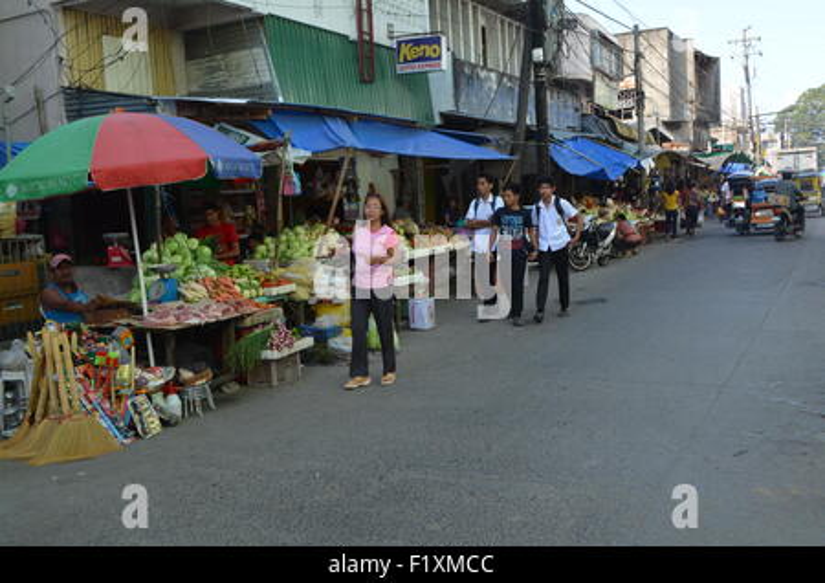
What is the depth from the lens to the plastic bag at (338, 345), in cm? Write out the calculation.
Edges: (327, 344), (351, 344)
Actual size parallel to the image plane ≈ 26.9 cm
Size in the image = 351 - 327 = 24 px
Focal length ≈ 770 px
Distance from the camera = focal length × actual size / size in the image = 770 × 26.9 / 24 = 863.0 cm
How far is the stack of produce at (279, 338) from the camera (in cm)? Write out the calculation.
Edges: (268, 339), (296, 339)
Actual size parallel to the image plane ≈ 28.6 cm
Size in the image = 296 - 268 = 28 px
Distance from the camera = focal length × actual size / size in the image = 770 × 28.6 / 28 = 786.5 cm
